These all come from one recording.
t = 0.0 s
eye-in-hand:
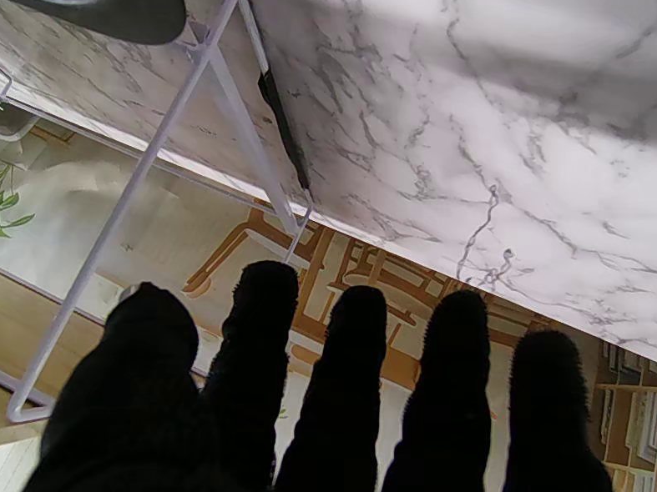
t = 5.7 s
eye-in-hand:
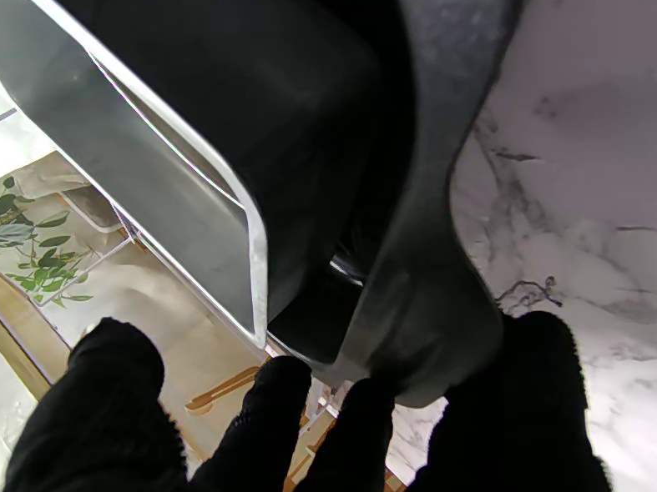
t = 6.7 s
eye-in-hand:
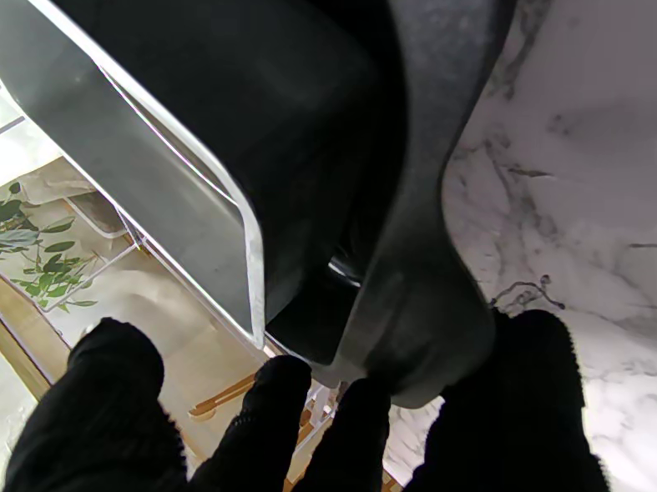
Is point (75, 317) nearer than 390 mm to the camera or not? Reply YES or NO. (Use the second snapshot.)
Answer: NO
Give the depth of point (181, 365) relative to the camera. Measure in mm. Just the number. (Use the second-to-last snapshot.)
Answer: 849
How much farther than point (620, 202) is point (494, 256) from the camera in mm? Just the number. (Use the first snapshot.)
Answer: 133
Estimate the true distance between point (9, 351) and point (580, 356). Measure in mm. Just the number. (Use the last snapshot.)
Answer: 333
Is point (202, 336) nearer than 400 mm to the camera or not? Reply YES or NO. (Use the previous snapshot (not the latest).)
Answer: NO
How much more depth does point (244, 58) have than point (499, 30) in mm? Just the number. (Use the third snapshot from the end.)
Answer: 80
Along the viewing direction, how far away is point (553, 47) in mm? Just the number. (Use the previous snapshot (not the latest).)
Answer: 114
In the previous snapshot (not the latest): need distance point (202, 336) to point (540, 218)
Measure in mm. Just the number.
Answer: 826
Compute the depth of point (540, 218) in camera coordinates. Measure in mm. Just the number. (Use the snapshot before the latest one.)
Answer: 149
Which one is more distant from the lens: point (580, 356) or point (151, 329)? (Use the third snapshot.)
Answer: point (151, 329)
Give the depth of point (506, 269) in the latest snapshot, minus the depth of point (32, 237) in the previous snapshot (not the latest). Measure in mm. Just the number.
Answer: -752
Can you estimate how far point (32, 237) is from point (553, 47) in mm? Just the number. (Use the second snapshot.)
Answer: 1055
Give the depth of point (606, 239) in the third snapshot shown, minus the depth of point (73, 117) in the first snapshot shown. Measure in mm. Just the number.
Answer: -379
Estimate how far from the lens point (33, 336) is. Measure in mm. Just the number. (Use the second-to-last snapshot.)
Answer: 385
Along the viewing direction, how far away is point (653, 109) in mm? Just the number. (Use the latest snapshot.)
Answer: 107
